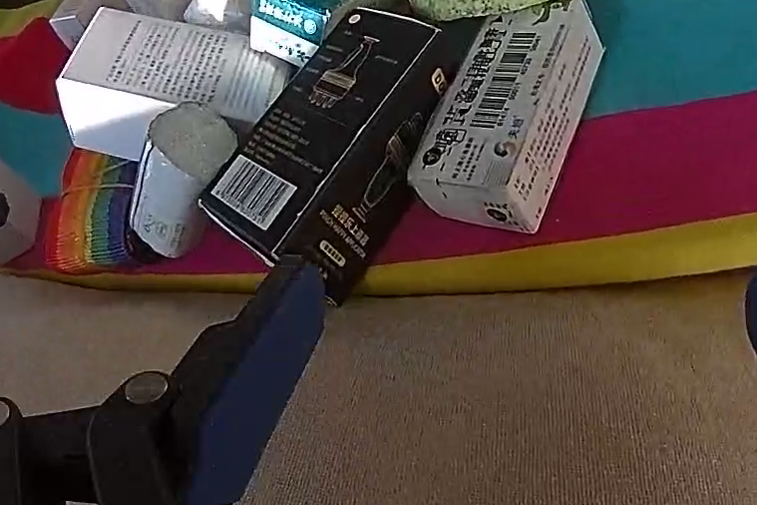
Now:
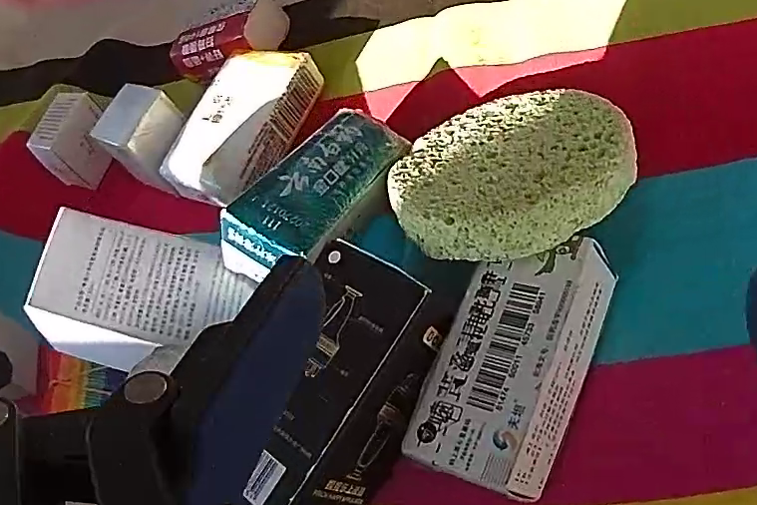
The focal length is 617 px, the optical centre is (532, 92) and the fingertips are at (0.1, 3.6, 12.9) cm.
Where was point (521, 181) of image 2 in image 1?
out of view
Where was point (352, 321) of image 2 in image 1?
[369, 60]
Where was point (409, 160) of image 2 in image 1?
out of view
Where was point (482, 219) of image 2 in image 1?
out of view
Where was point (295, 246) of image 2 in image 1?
[321, 5]
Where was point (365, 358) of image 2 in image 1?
[378, 86]
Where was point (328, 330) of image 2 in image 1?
[346, 70]
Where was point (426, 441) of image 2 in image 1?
[431, 163]
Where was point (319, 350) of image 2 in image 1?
[336, 85]
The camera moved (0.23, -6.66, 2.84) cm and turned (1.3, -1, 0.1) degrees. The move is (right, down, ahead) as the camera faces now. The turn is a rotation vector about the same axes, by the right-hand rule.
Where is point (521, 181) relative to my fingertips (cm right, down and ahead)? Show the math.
In image 1: out of view, so can't triangulate
Depth by eye ≈ 17.5 cm
Right of the camera = (x - centre x) · depth / focal length = (521 - 532) · 17.5 / 617 = -0.3 cm
Down from the camera = (y - centre y) · depth / focal length = (181 - 92) · 17.5 / 617 = 2.5 cm
Offset = (right, down, depth) - fingertips = (-0.3, 2.5, 17.5) - (0.1, 3.6, 12.9) = (-0.4, -1.1, 4.6) cm
Between the fingers? no
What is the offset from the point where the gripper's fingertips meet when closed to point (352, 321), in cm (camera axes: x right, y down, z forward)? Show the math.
In image 1: (369, 60)
Lens distortion: too large to triangulate
Depth by eye ≈ 15.1 cm
Right of the camera ≈ -4.8 cm
Down from the camera ≈ 6.1 cm
Offset = (right, down, depth) - fingertips = (-4.8, 6.1, 15.1) - (0.1, 3.6, 12.9) = (-4.9, 2.5, 2.2) cm
Between the fingers? no
